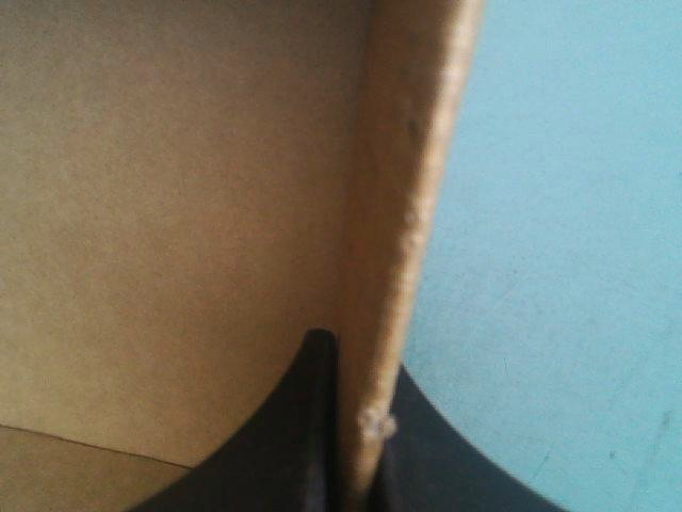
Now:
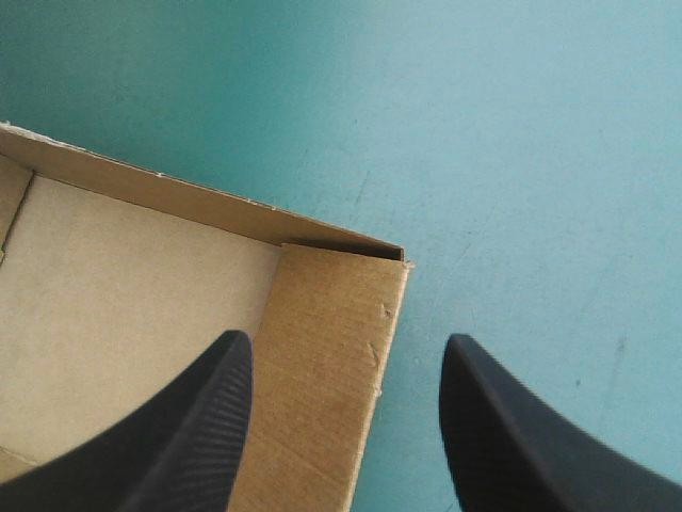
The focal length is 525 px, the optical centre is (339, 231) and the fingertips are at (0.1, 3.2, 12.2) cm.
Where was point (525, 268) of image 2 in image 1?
[572, 320]
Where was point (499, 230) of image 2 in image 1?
[548, 273]
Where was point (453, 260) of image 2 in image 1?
[492, 301]
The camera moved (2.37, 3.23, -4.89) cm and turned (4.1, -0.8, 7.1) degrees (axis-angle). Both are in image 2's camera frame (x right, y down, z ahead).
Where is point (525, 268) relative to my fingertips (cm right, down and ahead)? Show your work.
In image 1: (572, 320)
Lens distortion: small
Without the rotation = (572, 320) rotated by (-4.1, 0.8, -7.1) degrees = (596, 329)
Shift in x = 596 - 525 = 71 px
Pixels from centre = 596 - 339 = 257 px
Depth = (focal length * move right - pixels from centre * move ahead) / shift = (525 * 2.37 - 257 * (-4.89)) / 71 = (1244.25 - (-1256.73)) / 71 = 2500.98 / 71 = 35.2 cm
Right of the camera = (x - centre x) * depth / focal length = (525 - 339) * 35.2 / 525 = 12.5 cm
Down from the camera = (y - centre y) * depth / focal length = (268 - 231) * 35.2 / 525 = 2.5 cm
From the fingertips = (right, down, depth) - fingertips = (12.5, 2.5, 35.2) - (0.1, 3.2, 12.2) = (12.4, -0.7, 23.0) cm
Would the fingertips close on that exact spot? no
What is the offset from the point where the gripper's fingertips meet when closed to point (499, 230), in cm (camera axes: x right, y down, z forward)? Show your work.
In image 1: (548, 273)
Lens distortion: small
Without the rotation = (548, 273) rotated by (-4.1, 0.8, -7.1) degrees = (564, 284)
Shift in x = 564 - 499 = 65 px
Pixels from centre = 564 - 339 = 225 px
Depth = (focal length * move right - pixels from centre * move ahead) / shift = (525 * 2.37 - 225 * (-4.89)) / 65 = (1244.25 - (-1100.25)) / 65 = 2344.5 / 65 = 36.1 cm
Right of the camera = (x - centre x) * depth / focal length = (499 - 339) * 36.1 / 525 = 11.0 cm
Down from the camera = (y - centre y) * depth / focal length = (230 - 231) * 36.1 / 525 = -0.1 cm
From the fingertips = (right, down, depth) - fingertips = (11.0, -0.1, 36.1) - (0.1, 3.2, 12.2) = (10.9, -3.3, 23.9) cm
Would the fingertips close on that exact spot? no
